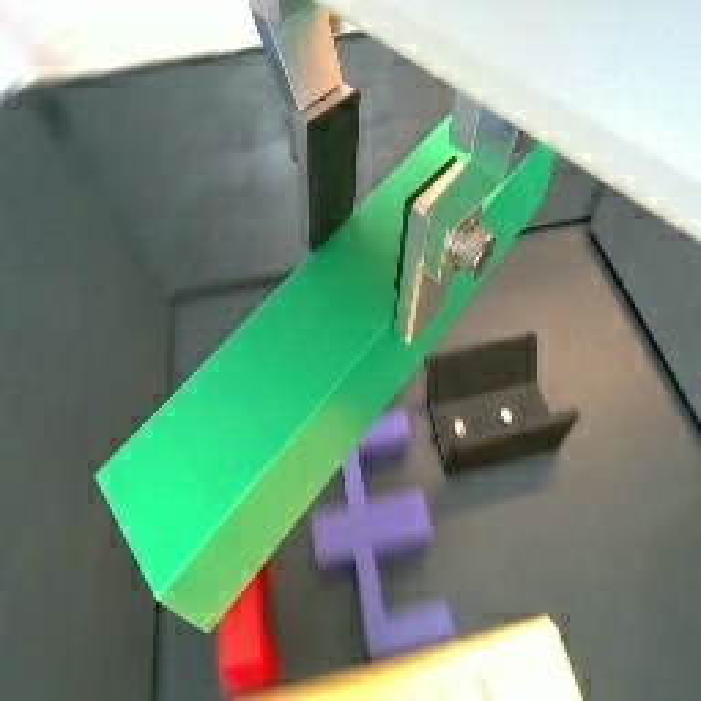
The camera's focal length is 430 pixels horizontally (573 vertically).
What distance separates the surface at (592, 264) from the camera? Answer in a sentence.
The distance from the camera to the surface at (592, 264) is 0.541 m.
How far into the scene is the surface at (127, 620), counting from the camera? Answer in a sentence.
The image puts the surface at (127, 620) at a depth of 0.343 m.
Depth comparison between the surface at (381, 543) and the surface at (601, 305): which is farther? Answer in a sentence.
Comparing the surface at (601, 305) and the surface at (381, 543), the more distant object is the surface at (601, 305).
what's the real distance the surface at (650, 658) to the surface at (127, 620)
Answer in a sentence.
The segment joining the surface at (650, 658) and the surface at (127, 620) has a length of 0.423 m.
